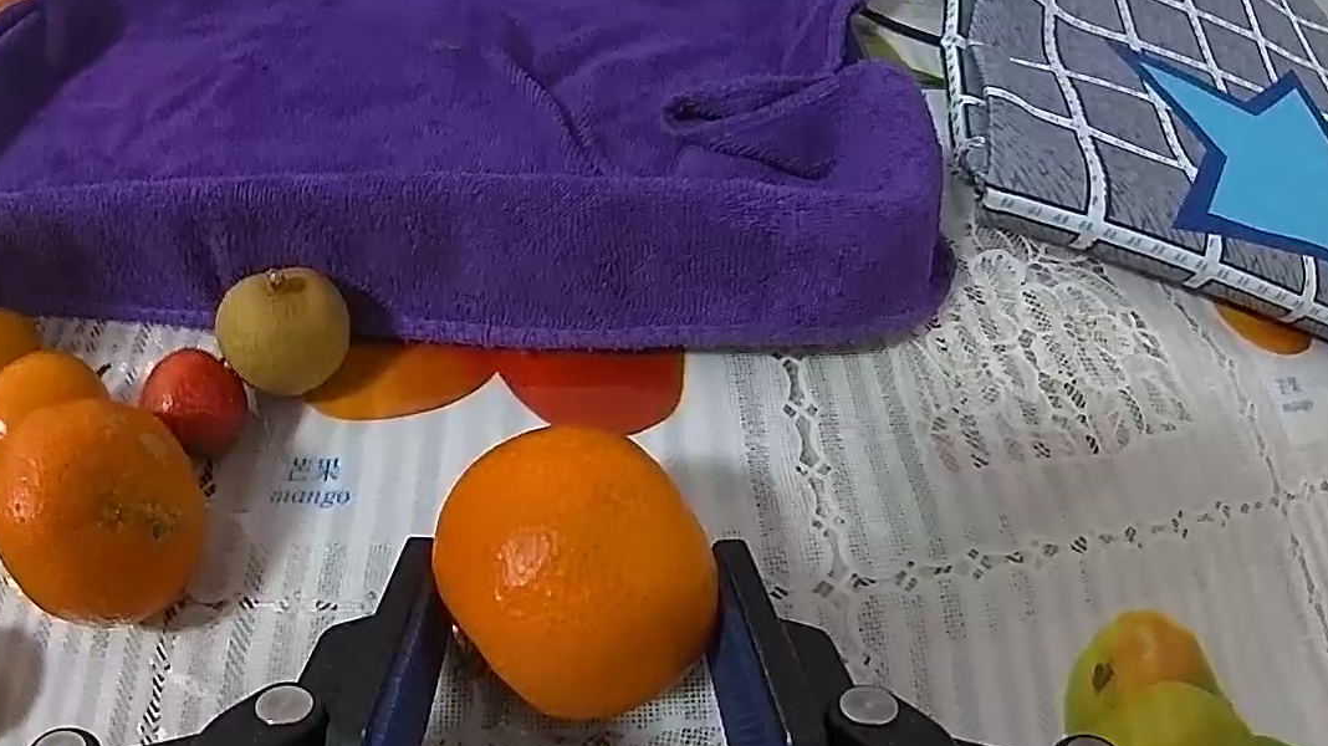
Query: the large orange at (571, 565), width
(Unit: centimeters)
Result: 3.4 cm
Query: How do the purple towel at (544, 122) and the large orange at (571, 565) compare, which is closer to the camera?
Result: the large orange
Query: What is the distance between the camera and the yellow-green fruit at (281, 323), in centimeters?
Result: 14.1 cm
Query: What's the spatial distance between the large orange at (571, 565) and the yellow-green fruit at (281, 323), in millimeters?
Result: 81 mm
